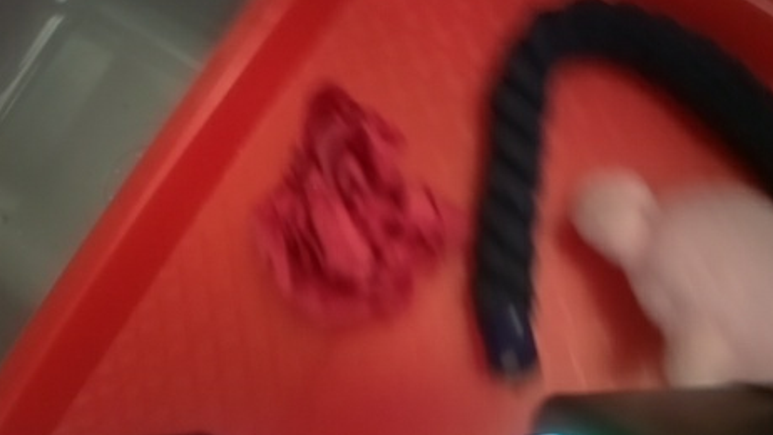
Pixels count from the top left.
Not the length, the width: how wide is the red paper? Tell me briefly.

About 4.8 centimeters across.

Quick one: depth of the red paper? Tell me briefly.

Around 15.0 centimeters.

